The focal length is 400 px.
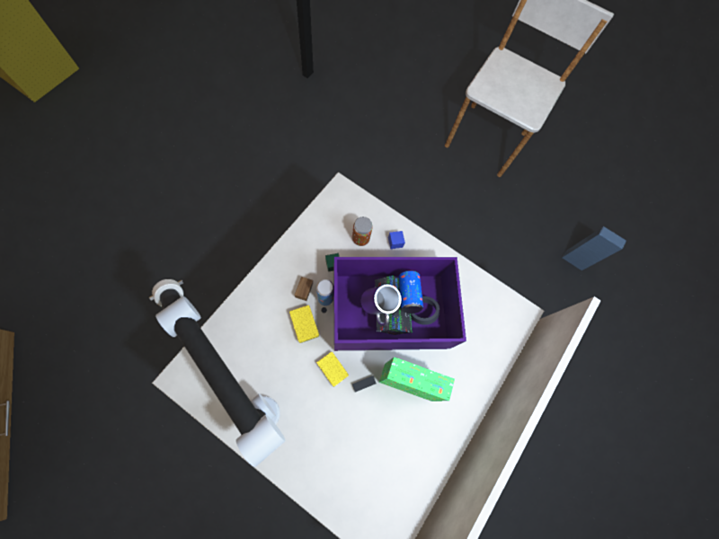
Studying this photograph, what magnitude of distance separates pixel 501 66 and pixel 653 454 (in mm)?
2186

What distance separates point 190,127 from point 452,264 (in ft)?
6.571

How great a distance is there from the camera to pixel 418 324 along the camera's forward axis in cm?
132.2

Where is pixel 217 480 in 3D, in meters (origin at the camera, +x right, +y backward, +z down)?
(-0.660, -1.851, 0.982)

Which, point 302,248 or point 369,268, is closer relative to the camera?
point 369,268

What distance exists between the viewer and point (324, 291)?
3.940 feet

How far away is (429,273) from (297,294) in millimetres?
449

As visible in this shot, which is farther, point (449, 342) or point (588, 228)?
point (588, 228)

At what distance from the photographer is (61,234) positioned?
85.77 inches

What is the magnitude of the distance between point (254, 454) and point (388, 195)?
1.795 meters

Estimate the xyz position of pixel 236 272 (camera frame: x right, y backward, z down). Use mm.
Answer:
(-673, -2179, 17)

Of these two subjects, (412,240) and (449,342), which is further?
(412,240)

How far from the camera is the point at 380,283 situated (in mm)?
1264

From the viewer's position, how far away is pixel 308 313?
1.274m

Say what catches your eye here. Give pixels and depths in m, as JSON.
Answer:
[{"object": "mug", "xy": [384, 300], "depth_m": 1.232}, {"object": "block", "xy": [304, 288], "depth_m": 1.301}, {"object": "jar", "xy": [361, 231], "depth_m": 1.295}, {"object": "cube", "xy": [396, 240], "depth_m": 1.368}]

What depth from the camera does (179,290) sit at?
117.3cm

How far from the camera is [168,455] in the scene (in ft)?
6.131

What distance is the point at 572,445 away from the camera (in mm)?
2011
